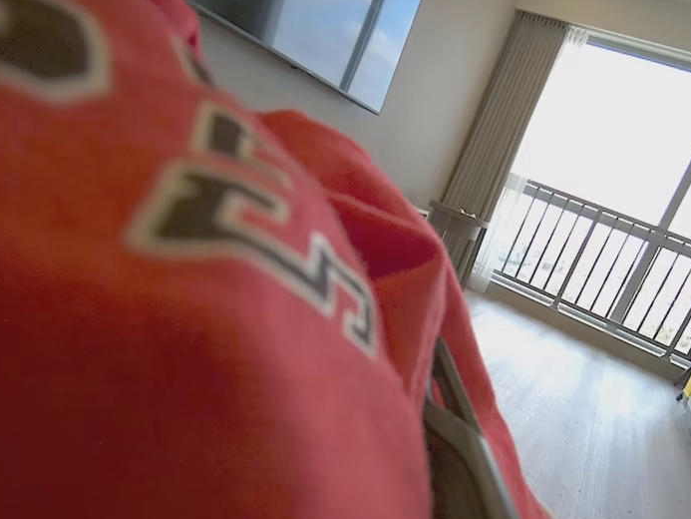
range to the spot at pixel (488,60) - 11.3 ft
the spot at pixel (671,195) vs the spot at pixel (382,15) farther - the spot at pixel (671,195)
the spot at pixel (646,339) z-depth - 10.4 ft
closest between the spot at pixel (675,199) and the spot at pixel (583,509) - the spot at pixel (583,509)
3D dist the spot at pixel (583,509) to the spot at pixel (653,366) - 7.2 ft
